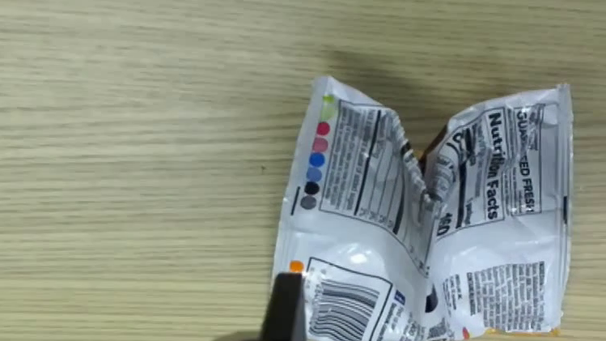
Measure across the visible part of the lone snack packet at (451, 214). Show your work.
Actual span: about 11.1 cm
Edge pixels: (283, 209), (569, 219)
Apparent span = sqrt((569 - 283)^2 + (219 - 209)^2) = 286 px
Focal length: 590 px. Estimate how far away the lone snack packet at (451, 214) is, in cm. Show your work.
Depth = focal length * actual span / apparent span = 590 * 11.1 / 286 = 22.9 cm
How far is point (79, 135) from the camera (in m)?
0.234
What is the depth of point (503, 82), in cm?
23.5
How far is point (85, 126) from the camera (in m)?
0.233
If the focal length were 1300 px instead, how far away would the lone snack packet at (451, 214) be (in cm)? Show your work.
Depth = focal length * actual span / apparent span = 1300 * 11.1 / 286 = 50.5 cm
